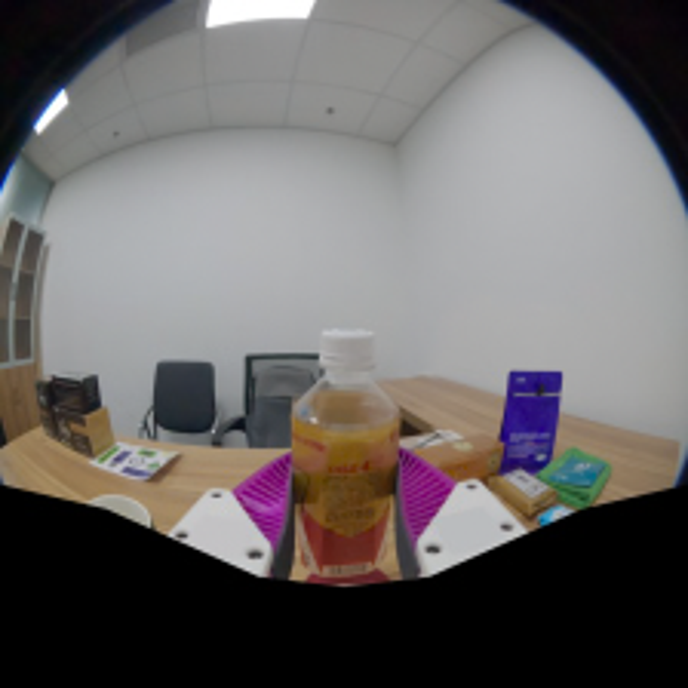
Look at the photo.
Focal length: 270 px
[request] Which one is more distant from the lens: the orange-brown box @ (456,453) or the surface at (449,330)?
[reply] surface at (449,330)
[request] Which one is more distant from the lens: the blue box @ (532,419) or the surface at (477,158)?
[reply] surface at (477,158)
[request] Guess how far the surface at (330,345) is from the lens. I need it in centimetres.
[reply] 11.3
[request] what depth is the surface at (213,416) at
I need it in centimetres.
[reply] 125.6
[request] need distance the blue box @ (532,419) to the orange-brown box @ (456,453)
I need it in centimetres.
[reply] 17.5
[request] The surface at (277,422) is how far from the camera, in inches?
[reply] 42.4
